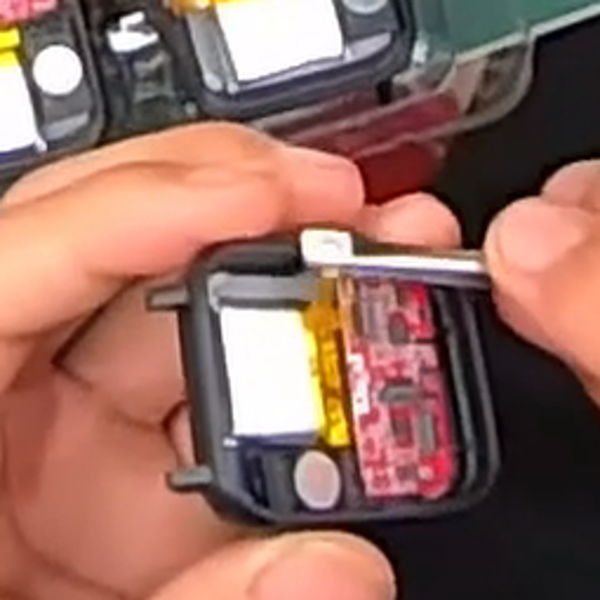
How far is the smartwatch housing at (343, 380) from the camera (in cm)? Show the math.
Endpoints: (148, 293), (485, 293)
Physical span: about 4.4 cm
Span in pixels = 485 - 148 = 337 px
Focal length: about 1710 px
Depth = focal length * physical span / span in pixels = 1710 * 4.4 / 337 = 22.3 cm
